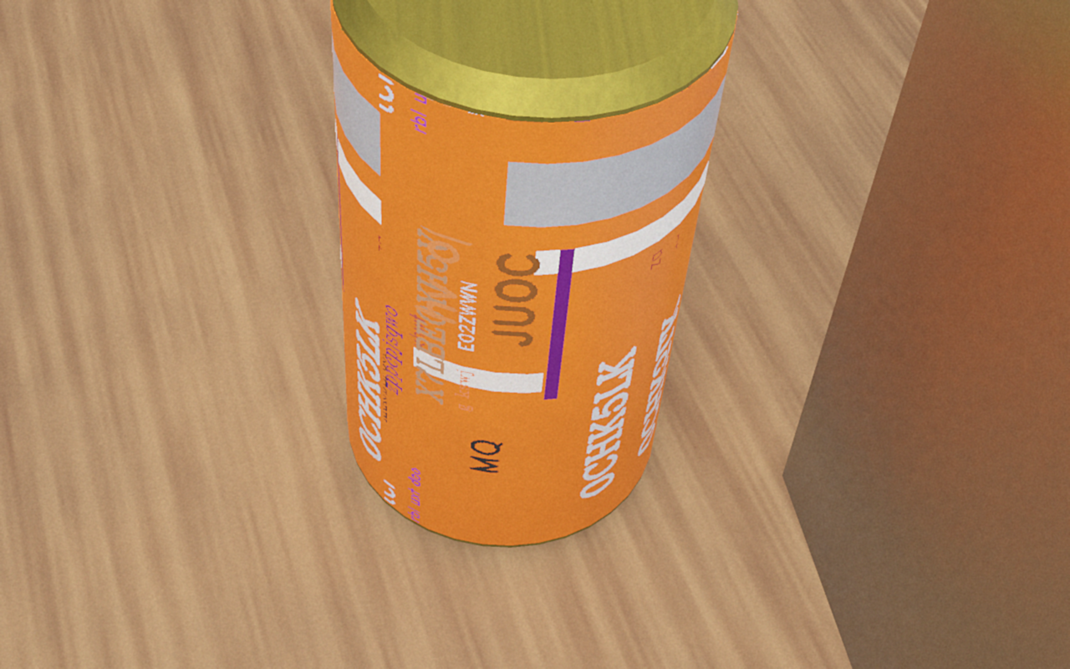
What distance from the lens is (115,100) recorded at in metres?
0.41

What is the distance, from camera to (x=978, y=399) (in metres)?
0.24

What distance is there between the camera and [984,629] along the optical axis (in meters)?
0.25

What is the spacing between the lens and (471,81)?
23.2 centimetres

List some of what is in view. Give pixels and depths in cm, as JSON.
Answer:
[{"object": "can", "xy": [517, 247], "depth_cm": 25.2}]

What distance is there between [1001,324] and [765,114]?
19.6 centimetres

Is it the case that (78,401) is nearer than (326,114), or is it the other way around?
(78,401)

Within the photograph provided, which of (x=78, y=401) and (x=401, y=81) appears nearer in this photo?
(x=401, y=81)

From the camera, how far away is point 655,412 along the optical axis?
317 mm

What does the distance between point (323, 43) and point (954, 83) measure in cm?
22.7

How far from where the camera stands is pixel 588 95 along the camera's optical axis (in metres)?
0.23

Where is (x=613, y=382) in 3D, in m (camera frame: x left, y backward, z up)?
(-0.014, -0.286, -0.009)

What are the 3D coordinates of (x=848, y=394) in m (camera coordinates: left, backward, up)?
(-0.059, -0.295, -0.011)

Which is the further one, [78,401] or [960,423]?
[78,401]

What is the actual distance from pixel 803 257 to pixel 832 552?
0.10 metres

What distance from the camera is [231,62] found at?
1.371ft

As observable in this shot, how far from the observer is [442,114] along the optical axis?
9.25 inches

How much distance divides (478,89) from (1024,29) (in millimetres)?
78
